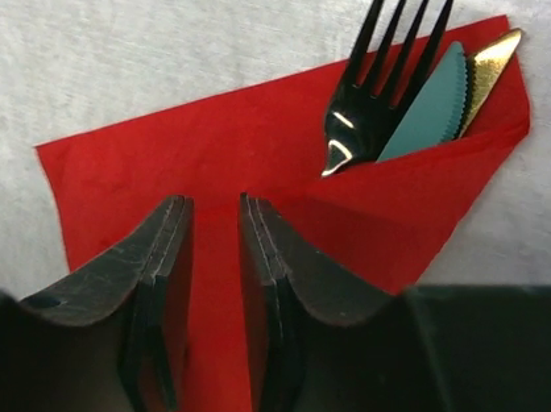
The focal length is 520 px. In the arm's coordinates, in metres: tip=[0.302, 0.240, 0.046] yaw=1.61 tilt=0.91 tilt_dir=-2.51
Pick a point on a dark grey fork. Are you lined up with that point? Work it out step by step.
Dark grey fork: pixel (364, 116)
Spot straight below the gripper: (269, 177)
Offset right in the image ≈ 0.033 m
Offset up in the image ≈ 0.024 m
Image right, in the arm's axes = (cos(yaw), sin(yaw)) = (cos(1.61), sin(1.61)) = (-0.039, 0.999)
Image up, in the arm's axes = (-sin(yaw), cos(yaw)) = (-0.999, -0.039)
Move = offset right × image right + offset up × image up = 0.033 × (-0.039, 0.999) + 0.024 × (-0.999, -0.039) = (-0.025, 0.032) m
Target = tip + move = (0.302, 0.240) + (-0.025, 0.032) = (0.277, 0.272) m
Distance to move = √((-0.025)² + 0.032²) = 0.041 m
Lined up (within 0.02 m)? 0.041 ≥ 0.02, so no
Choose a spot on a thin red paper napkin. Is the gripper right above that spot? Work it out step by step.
Thin red paper napkin: pixel (381, 216)
Spot straight below the gripper: (269, 177)
Offset right in the image ≈ 0.040 m
Offset up in the image ≈ -0.006 m
Image right, in the arm's axes = (cos(yaw), sin(yaw)) = (cos(1.61), sin(1.61)) = (-0.039, 0.999)
Image up, in the arm's axes = (-sin(yaw), cos(yaw)) = (-0.999, -0.039)
Move = offset right × image right + offset up × image up = 0.040 × (-0.039, 0.999) + (-0.006) × (-0.999, -0.039) = (0.004, 0.040) m
Target = tip + move = (0.302, 0.240) + (0.004, 0.040) = (0.306, 0.280) m
Distance to move = √(0.004² + 0.040²) = 0.040 m
Lined up (within 0.02 m)? 0.040 ≥ 0.02, so no
